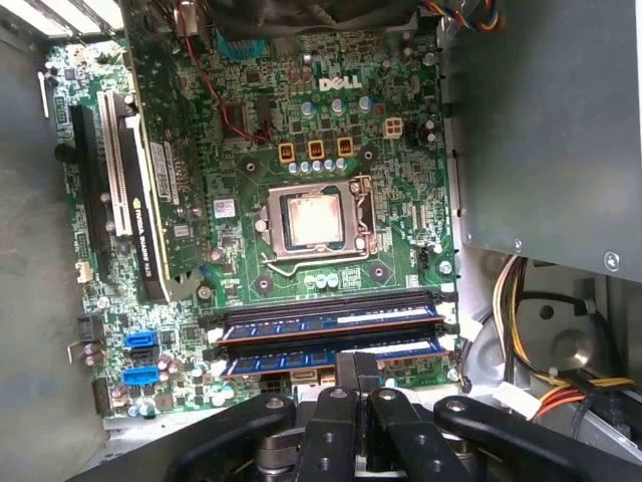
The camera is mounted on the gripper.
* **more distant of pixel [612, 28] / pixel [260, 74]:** pixel [260, 74]
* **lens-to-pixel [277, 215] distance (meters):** 0.250
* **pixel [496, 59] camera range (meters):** 0.194
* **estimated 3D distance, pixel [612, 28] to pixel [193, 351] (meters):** 0.262
